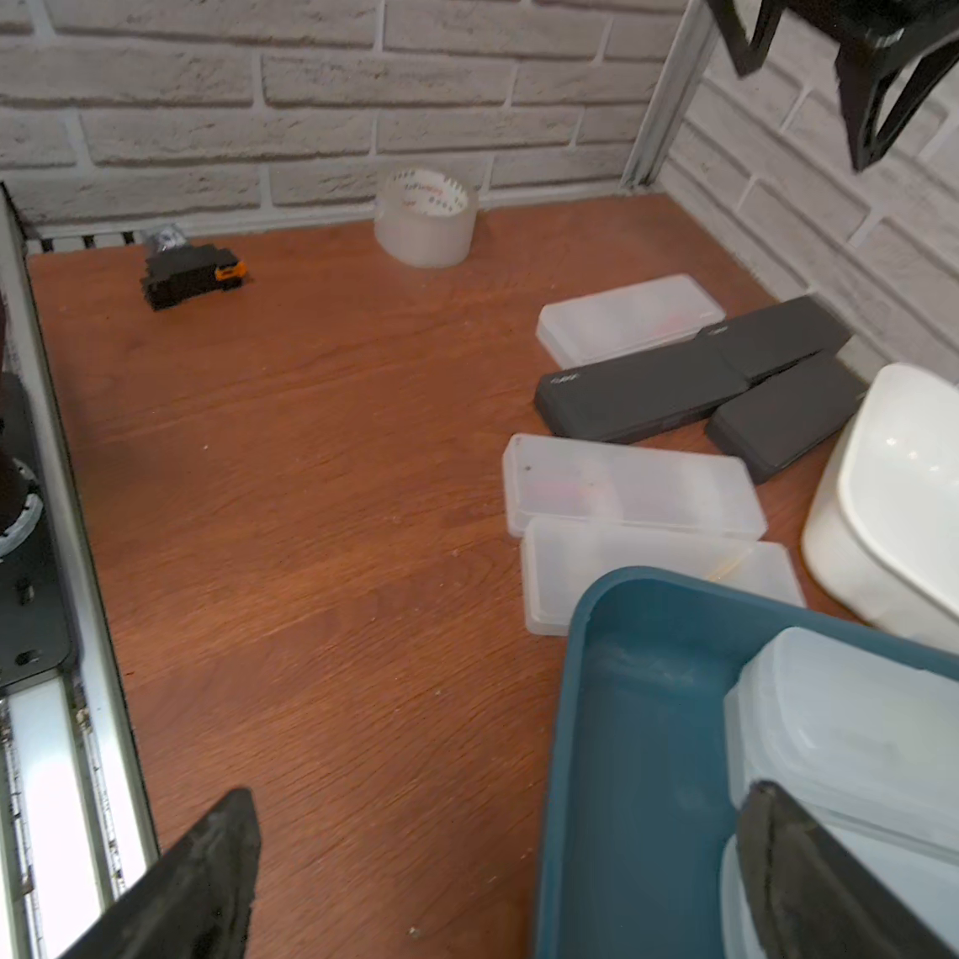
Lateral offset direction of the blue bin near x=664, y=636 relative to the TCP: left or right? right
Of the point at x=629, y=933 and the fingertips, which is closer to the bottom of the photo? the point at x=629, y=933
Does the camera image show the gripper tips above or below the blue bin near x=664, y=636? below
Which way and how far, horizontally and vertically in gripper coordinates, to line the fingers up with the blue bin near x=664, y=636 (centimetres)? right by 9.4 centimetres; down by 13.7 centimetres
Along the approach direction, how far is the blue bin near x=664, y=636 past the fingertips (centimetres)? around 21.1 centimetres
